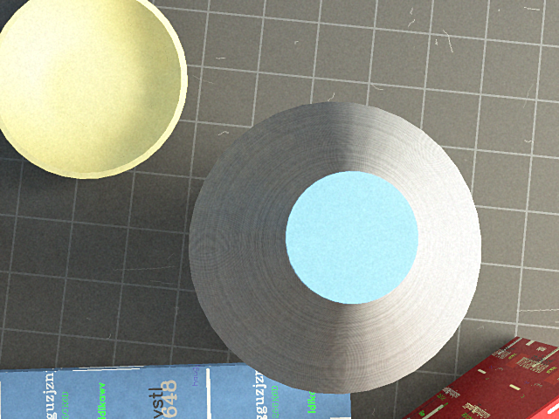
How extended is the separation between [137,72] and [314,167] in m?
0.29

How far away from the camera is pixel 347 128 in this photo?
297 millimetres

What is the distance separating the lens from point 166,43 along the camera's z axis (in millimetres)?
534

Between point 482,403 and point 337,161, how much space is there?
0.722ft

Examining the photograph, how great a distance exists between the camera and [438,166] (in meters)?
0.30

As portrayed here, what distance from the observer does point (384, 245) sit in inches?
9.34

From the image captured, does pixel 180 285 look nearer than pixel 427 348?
No

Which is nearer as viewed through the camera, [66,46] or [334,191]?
[334,191]

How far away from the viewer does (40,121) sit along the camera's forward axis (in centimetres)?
54.4

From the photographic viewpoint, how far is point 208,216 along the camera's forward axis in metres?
0.31

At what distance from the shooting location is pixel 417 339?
29.7cm

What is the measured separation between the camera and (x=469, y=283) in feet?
1.01

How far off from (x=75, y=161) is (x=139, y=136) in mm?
35

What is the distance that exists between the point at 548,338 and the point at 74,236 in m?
0.25

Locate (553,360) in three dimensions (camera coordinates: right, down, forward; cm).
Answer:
(11.6, 6.4, 44.5)

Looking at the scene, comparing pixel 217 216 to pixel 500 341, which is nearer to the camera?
pixel 217 216

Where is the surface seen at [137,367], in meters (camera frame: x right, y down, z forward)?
(-0.073, 0.082, 0.544)
